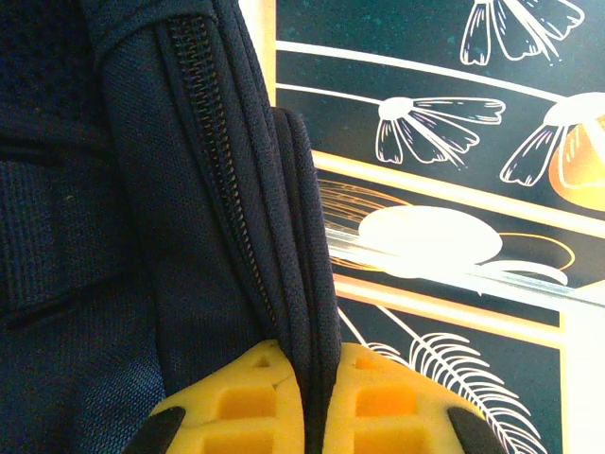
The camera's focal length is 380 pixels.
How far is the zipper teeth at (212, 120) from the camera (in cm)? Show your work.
Real span ≈ 6.3 cm
Opposite edges: (184, 17), (259, 293)
Apparent span = √((259 − 184)² + (293 − 17)²) = 286 px
Distance = focal length × real span ÷ apparent span = 380 × 6.3 ÷ 286 = 8.4 cm
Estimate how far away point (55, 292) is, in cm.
9.3
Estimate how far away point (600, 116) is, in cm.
35.4
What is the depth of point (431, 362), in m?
0.706
